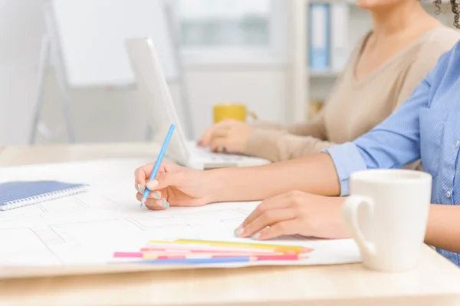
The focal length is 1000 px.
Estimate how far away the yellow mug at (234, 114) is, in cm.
212.9
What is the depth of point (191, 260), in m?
0.944
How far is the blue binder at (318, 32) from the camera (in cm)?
383.6
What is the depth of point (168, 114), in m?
1.579
